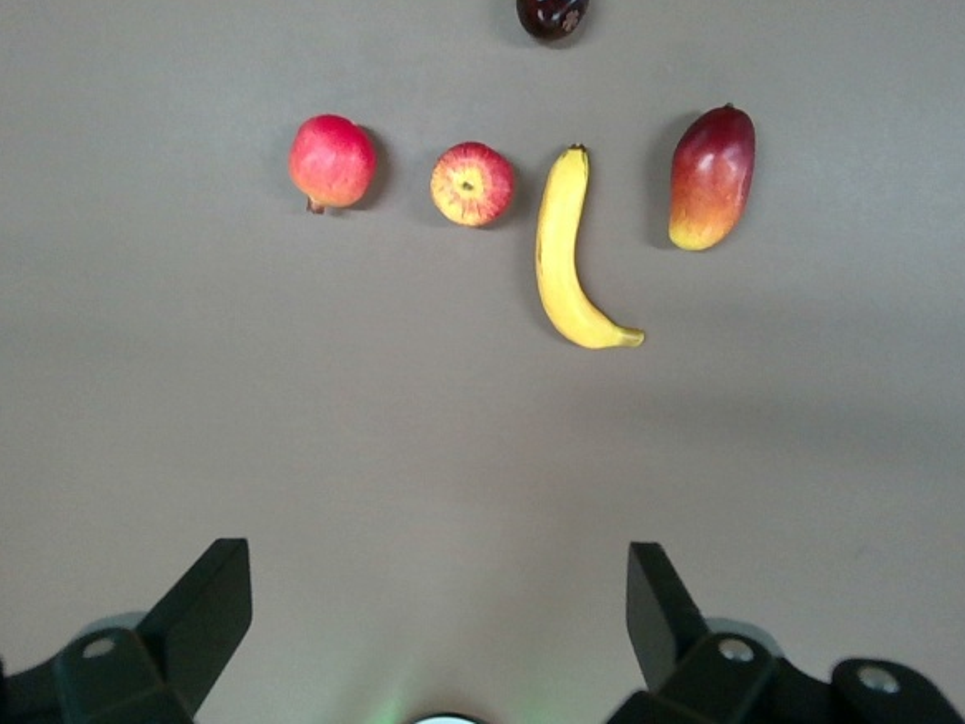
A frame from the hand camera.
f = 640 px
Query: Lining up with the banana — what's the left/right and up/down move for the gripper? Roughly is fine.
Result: 9 cm right / 10 cm up
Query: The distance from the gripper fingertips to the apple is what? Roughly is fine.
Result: 42 cm
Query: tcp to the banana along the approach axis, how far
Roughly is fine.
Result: 42 cm
